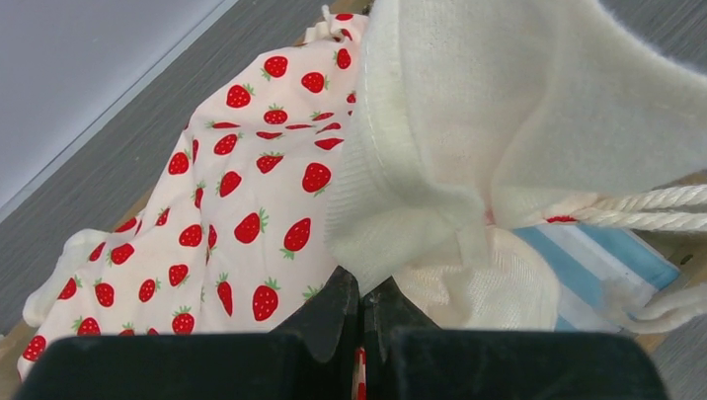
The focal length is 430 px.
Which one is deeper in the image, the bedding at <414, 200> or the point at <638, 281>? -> The point at <638, 281> is the farther one.
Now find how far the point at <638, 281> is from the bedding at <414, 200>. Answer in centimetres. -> Around 27.5 cm.
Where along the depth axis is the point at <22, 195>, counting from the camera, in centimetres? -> The depth is 56.9 cm.
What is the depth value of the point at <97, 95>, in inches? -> The camera is 22.2 in from the point at <97, 95>.
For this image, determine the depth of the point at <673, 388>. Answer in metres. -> 0.354 m or so.
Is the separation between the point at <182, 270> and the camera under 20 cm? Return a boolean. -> false
